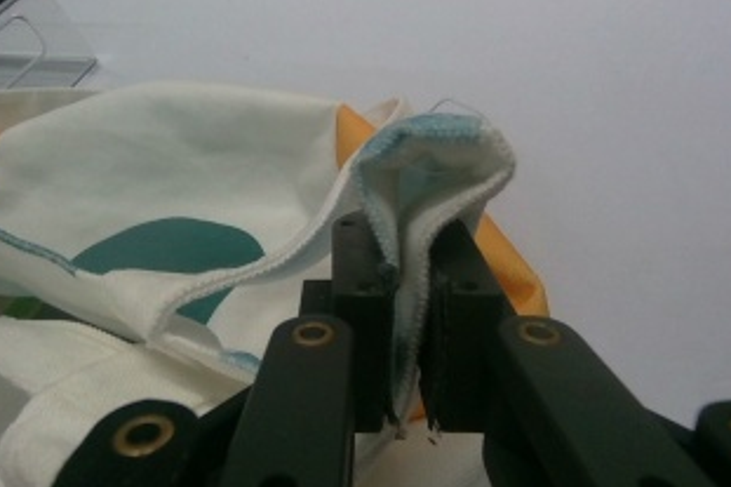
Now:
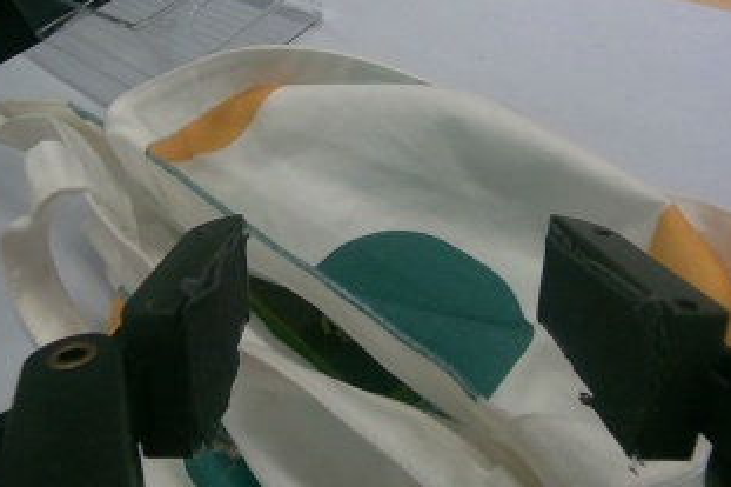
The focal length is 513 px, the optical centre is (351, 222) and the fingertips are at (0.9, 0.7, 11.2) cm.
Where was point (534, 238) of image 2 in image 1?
[268, 187]
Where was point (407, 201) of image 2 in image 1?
[151, 193]
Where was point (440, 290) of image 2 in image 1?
[186, 261]
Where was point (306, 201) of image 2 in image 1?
[57, 224]
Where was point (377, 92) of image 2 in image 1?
[92, 103]
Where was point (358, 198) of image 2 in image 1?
[105, 206]
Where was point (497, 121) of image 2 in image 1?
[196, 92]
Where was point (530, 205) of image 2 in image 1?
[251, 156]
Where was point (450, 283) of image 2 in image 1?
[194, 252]
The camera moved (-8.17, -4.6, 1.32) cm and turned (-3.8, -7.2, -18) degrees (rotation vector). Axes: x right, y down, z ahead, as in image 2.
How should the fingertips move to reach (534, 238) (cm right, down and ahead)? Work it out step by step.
Match in image 1: (268, 187)
Lens distortion: small
With the camera's turn undone = (268, 187) rotated by (3.8, 7.2, 18) degrees = (352, 140)
Parallax in x = 352 - 534 = -182 px
Pixels from centre = 352 - 351 = 1 px
Depth = (focal length * move right - pixels from centre * move ahead) / parallax = (513 * (-8.17) - 1 * 1.32) / (-182) = (-4191.21 - 1.32) / (-182) = -4192.53 / (-182) = 23.0 cm
Right of the camera = (x - centre x) * depth / focal length = (534 - 351) * 23.0 / 513 = 8.2 cm
Down from the camera = (y - centre y) * depth / focal length = (238 - 222) * 23.0 / 513 = 0.7 cm
Offset = (right, down, depth) - fingertips = (8.2, 0.7, 23.0) - (0.9, 0.7, 11.2) = (7.3, 0.0, 11.8) cm
Would closing now pinch that exact spot? no
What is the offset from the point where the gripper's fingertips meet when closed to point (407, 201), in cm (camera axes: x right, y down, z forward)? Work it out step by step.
Match in image 1: (151, 193)
Lens distortion: small
With the camera's turn undone = (151, 193) rotated by (3.8, 7.2, 18) degrees = (243, 112)
Parallax in x = 243 - 407 = -164 px
Pixels from centre = 243 - 351 = -108 px
Depth = (focal length * move right - pixels from centre * move ahead) / parallax = (513 * (-8.17) - (-108) * 1.32) / (-164) = (-4191.21 - (-142.56)) / (-164) = -4048.65 / (-164) = 24.7 cm
Right of the camera = (x - centre x) * depth / focal length = (407 - 351) * 24.7 / 513 = 2.7 cm
Down from the camera = (y - centre y) * depth / focal length = (201 - 222) * 24.7 / 513 = -1.0 cm
Offset = (right, down, depth) - fingertips = (2.7, -1.0, 24.7) - (0.9, 0.7, 11.2) = (1.8, -1.7, 13.5) cm
Would closing now pinch that exact spot? no
